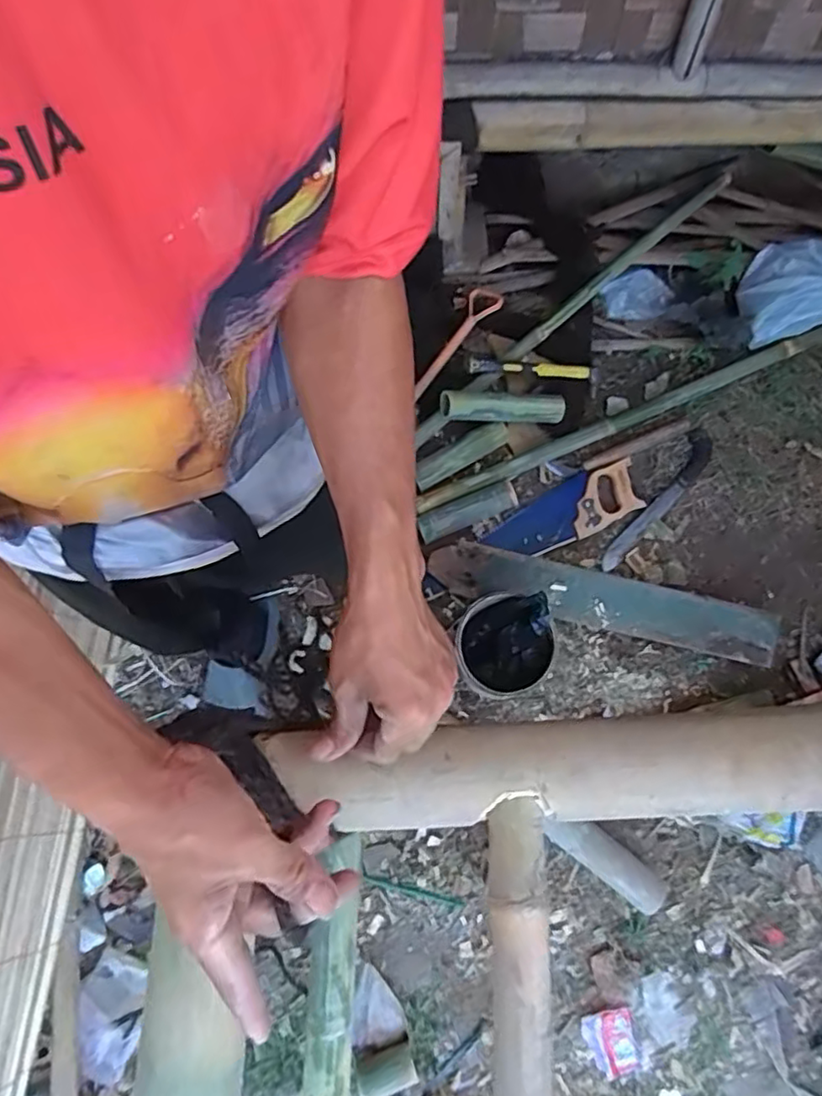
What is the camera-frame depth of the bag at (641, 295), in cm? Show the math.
Edge pixels: (599, 295), (674, 295)
Actual span parallel to the image plane ≈ 18.1 cm
Span in the image = 674 - 599 = 75 px
Focal length ≈ 630 px
Distance from the camera = focal length * actual span / span in the image = 630 * 18.1 / 75 = 152.0 cm
